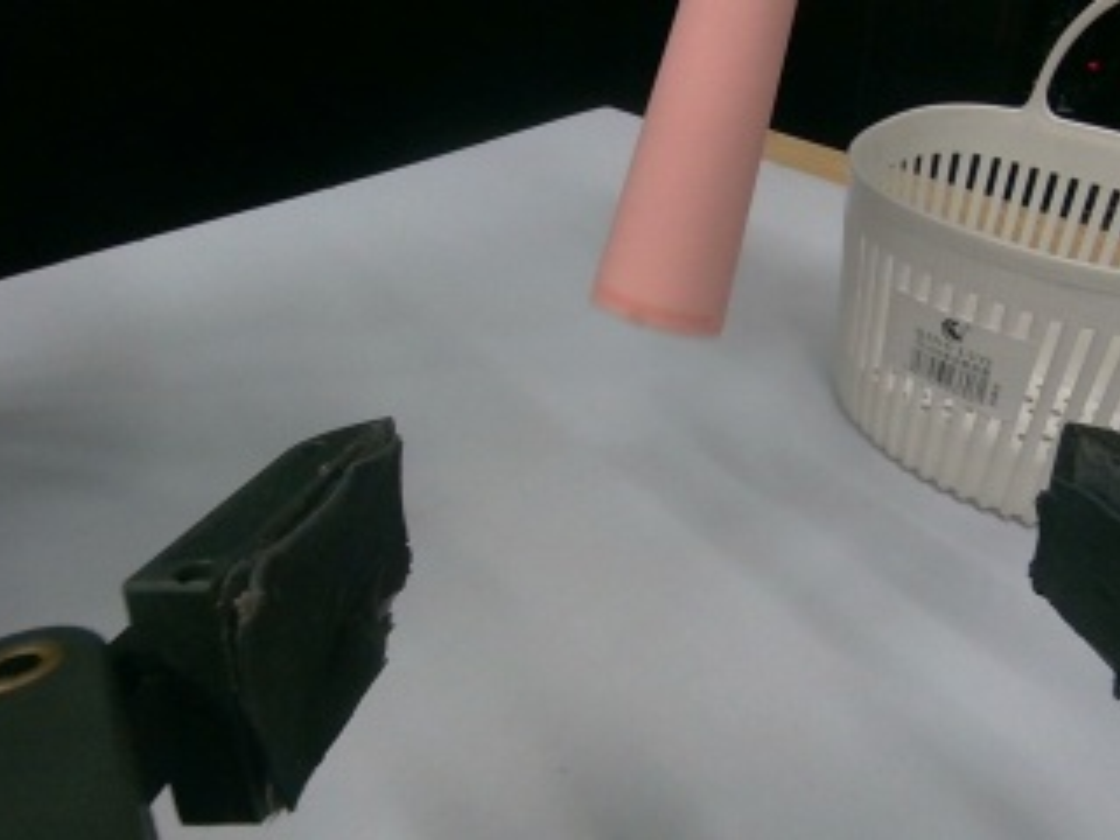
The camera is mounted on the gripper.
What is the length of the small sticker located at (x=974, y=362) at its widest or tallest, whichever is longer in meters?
About 0.046 m.
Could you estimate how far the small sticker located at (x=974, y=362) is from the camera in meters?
About 0.233 m.
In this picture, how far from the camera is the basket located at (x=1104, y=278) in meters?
About 0.195 m.
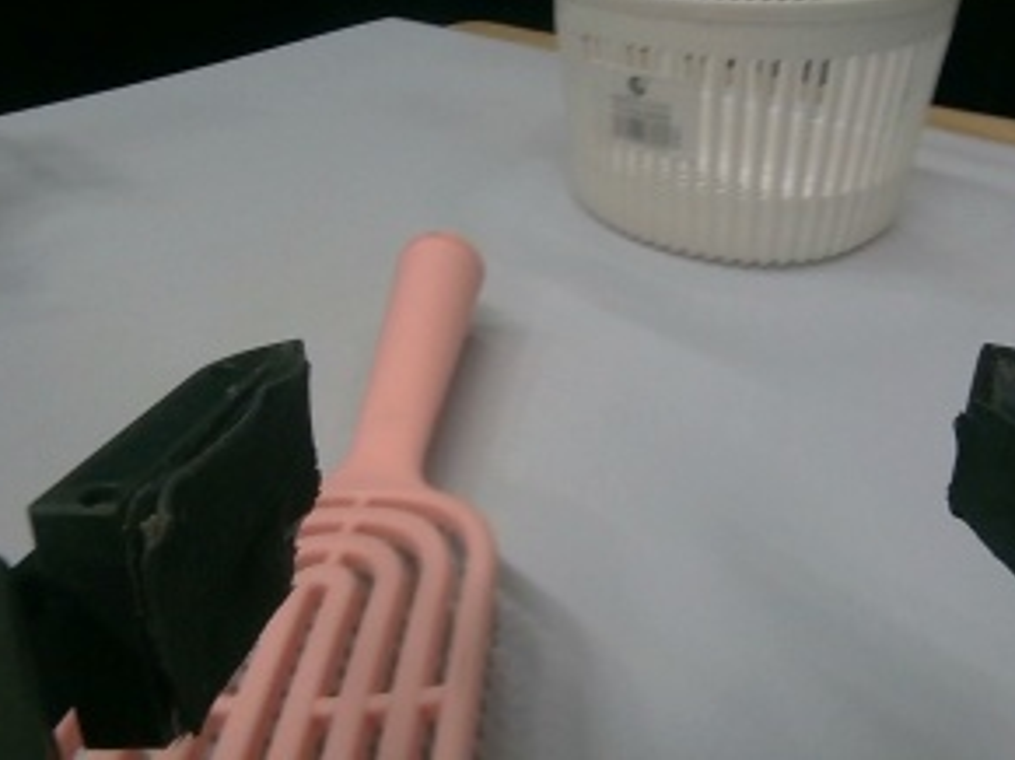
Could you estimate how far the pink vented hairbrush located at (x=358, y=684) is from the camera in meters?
About 0.131 m.
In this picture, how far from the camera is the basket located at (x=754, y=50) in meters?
About 0.248 m.
